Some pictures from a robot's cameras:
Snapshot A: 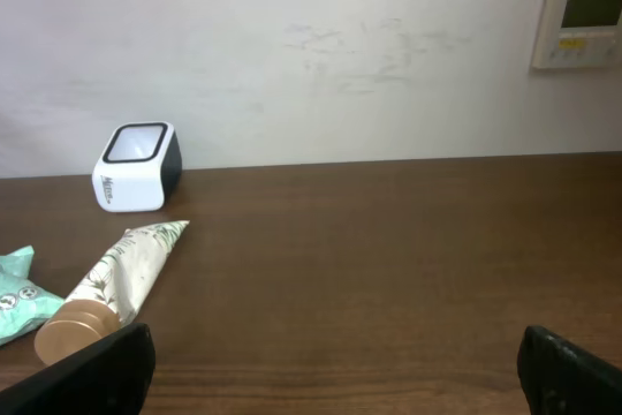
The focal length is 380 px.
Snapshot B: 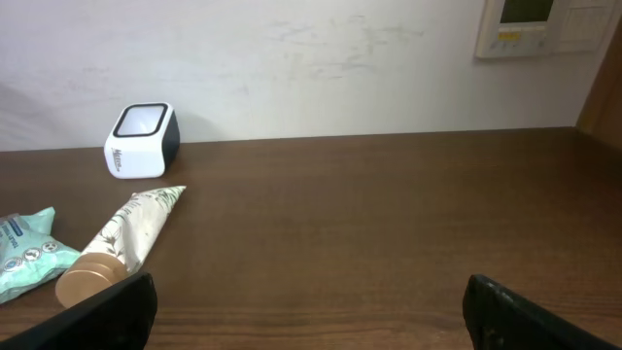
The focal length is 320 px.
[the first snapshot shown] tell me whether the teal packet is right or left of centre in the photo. Left.
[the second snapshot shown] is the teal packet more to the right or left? Left.
